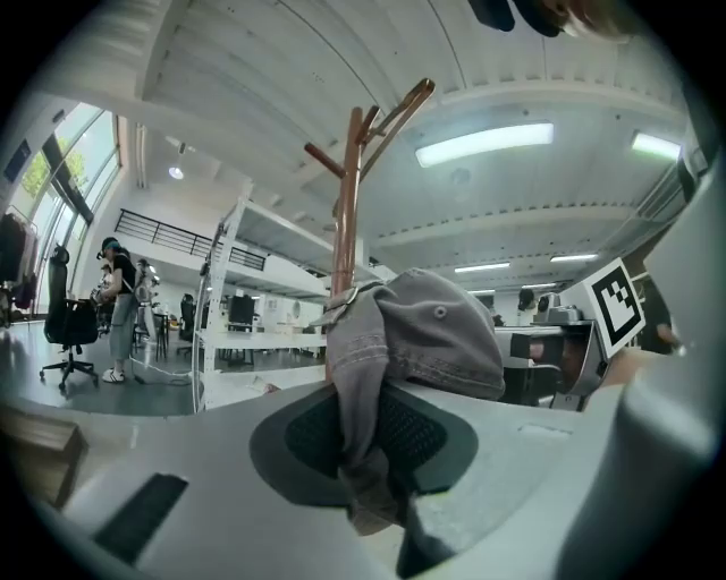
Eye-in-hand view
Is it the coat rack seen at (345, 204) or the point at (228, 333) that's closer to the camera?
The coat rack seen at (345, 204) is nearer the lens.
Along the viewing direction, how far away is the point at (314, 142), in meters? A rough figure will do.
I'd say 1.43 meters.
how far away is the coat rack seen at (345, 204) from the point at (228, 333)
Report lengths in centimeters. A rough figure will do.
About 132 centimeters apart.
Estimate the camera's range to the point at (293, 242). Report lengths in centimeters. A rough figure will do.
144 centimeters or so.
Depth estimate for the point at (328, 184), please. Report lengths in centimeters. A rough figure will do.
206 centimeters, roughly.
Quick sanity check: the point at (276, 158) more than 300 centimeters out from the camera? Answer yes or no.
No
